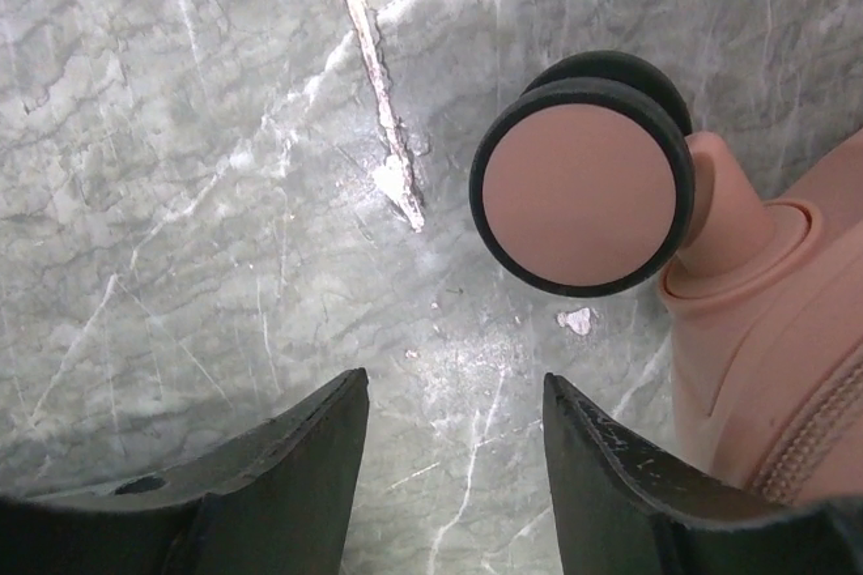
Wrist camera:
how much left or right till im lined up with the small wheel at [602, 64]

From here, 4.0 cm to the right.

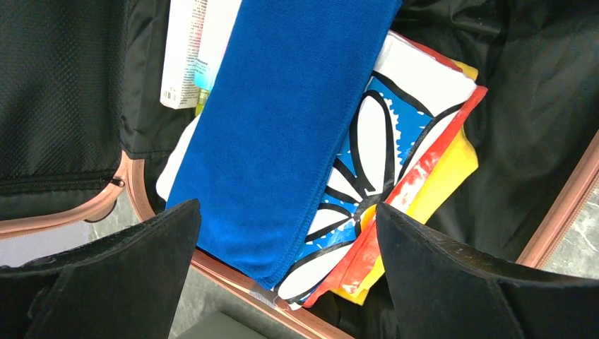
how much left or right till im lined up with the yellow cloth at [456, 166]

From here, 14.9 cm to the right.

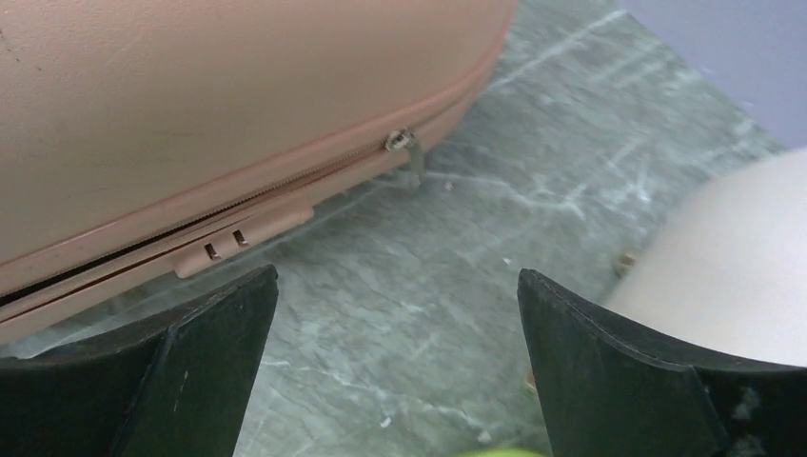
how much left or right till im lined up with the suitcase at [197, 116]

From here, 7.1 cm to the left.

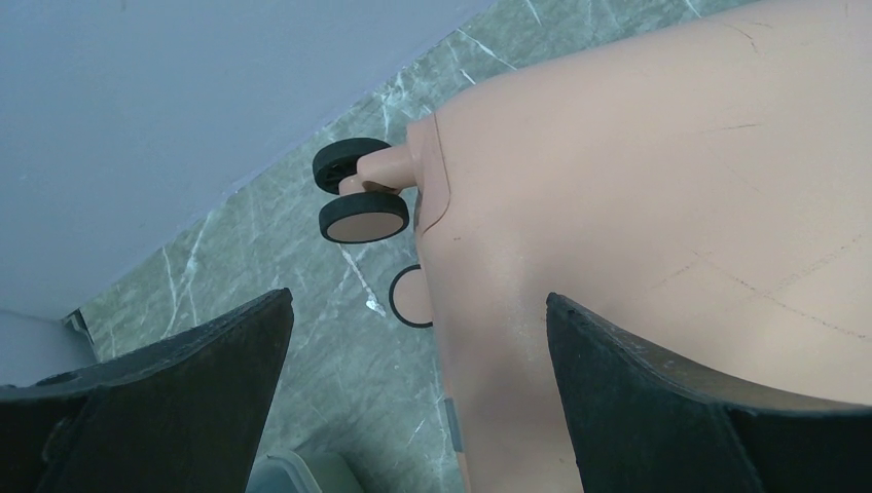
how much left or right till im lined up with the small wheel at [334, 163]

From here, 5.4 cm to the left.

